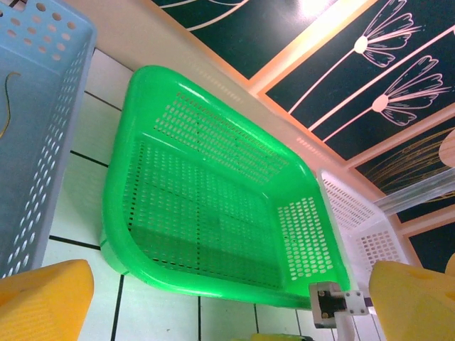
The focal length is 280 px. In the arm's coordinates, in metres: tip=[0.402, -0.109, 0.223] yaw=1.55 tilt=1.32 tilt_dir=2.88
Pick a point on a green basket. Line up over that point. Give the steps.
Green basket: at (215, 212)
Where the gripper would land: below the picture
Error right in the picture ≈ 0.165 m
Error up in the picture ≈ 0.208 m
Picture right, in the arm's axes = (cos(yaw), sin(yaw)) = (cos(1.55), sin(1.55)) = (0.021, 1.000)
Picture up, in the arm's axes = (-sin(yaw), cos(yaw)) = (-1.000, 0.021)
Move = error right · picture right + error up · picture up = 0.165 · (0.021, 1.000) + 0.208 · (-1.000, 0.021) = (-0.205, 0.169) m
Goal = tip + move = (0.402, -0.109) + (-0.205, 0.169) = (0.197, 0.060) m
Distance to move = √((-0.205)² + 0.169²) = 0.266 m
Lined up already (within 0.02 m)? 0.266 ≥ 0.02, so no
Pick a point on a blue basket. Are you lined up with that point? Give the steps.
Blue basket: at (47, 38)
Where the gripper would land: below the picture
Error right in the picture ≈ -0.124 m
Error up in the picture ≈ 0.276 m
Picture right, in the arm's axes = (cos(yaw), sin(yaw)) = (cos(1.55), sin(1.55)) = (0.021, 1.000)
Picture up, in the arm's axes = (-sin(yaw), cos(yaw)) = (-1.000, 0.021)
Move = error right · picture right + error up · picture up = -0.124 · (0.021, 1.000) + 0.276 · (-1.000, 0.021) = (-0.279, -0.118) m
Goal = tip + move = (0.402, -0.109) + (-0.279, -0.118) = (0.123, -0.227) m
Distance to move = √((-0.279)² + (-0.118)²) = 0.303 m
Lined up (within 0.02 m)? 0.303 ≥ 0.02, so no
